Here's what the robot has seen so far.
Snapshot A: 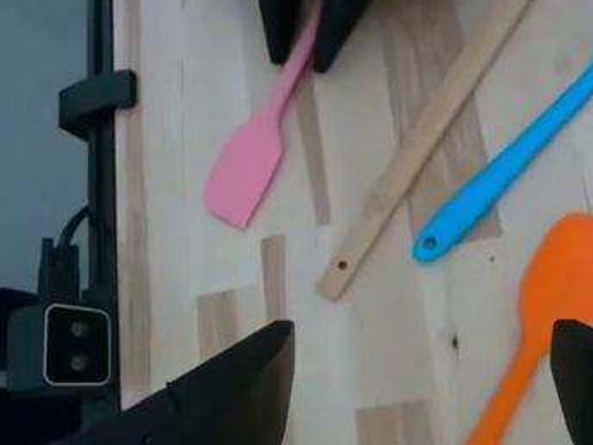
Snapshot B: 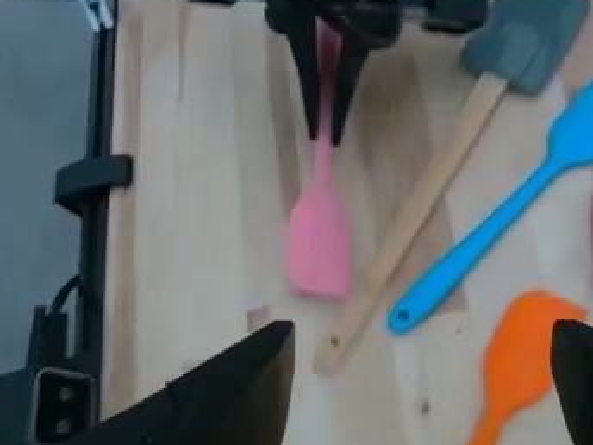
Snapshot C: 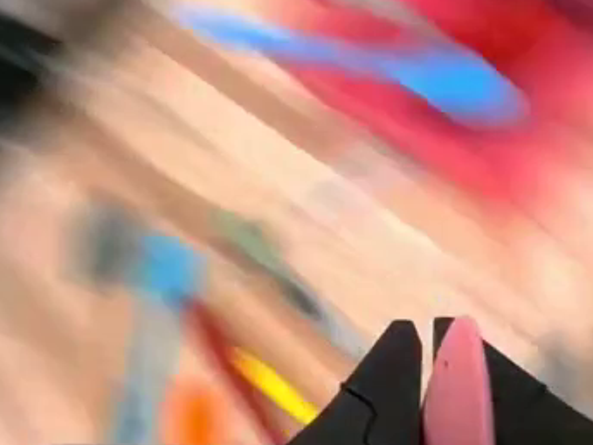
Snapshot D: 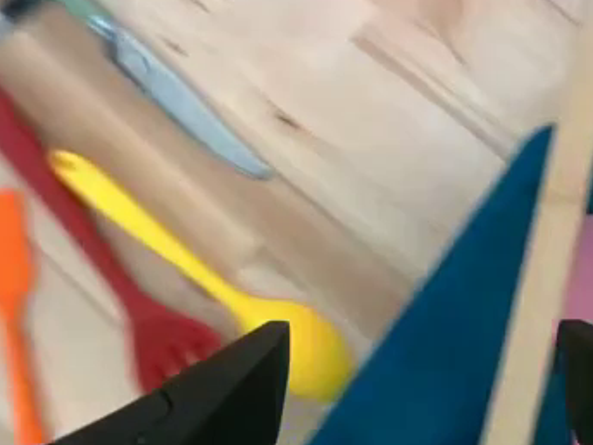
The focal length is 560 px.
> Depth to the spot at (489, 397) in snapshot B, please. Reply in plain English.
Somewhere near 281 millimetres.
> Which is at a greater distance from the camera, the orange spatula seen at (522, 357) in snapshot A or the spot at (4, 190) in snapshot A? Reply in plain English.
The more distant is the spot at (4, 190) in snapshot A.
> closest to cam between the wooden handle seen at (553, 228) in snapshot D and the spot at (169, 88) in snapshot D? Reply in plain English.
The wooden handle seen at (553, 228) in snapshot D is closest.
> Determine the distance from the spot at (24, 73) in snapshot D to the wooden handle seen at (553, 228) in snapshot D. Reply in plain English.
~303 millimetres
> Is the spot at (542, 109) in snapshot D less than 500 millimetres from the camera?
yes
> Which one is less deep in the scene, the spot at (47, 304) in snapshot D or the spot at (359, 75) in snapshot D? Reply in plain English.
Should be the spot at (359, 75) in snapshot D.
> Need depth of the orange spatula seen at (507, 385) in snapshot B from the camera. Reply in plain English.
The camera is 279 millimetres from the orange spatula seen at (507, 385) in snapshot B.
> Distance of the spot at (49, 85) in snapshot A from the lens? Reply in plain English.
The camera is 1700 millimetres from the spot at (49, 85) in snapshot A.
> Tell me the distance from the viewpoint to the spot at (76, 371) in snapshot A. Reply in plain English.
Estimated at 310 millimetres.
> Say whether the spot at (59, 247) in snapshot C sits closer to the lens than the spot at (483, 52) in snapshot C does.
no
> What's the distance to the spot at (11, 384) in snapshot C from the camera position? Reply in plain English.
That's 569 millimetres.
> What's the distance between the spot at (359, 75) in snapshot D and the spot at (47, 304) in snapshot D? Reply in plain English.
Roughly 218 millimetres.
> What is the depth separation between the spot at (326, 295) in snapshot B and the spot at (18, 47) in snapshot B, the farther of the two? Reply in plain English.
It's 1582 millimetres deeper.
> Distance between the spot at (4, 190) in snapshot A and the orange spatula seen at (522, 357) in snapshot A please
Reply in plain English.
Approximately 1684 millimetres.
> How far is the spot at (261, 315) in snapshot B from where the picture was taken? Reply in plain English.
Around 346 millimetres.
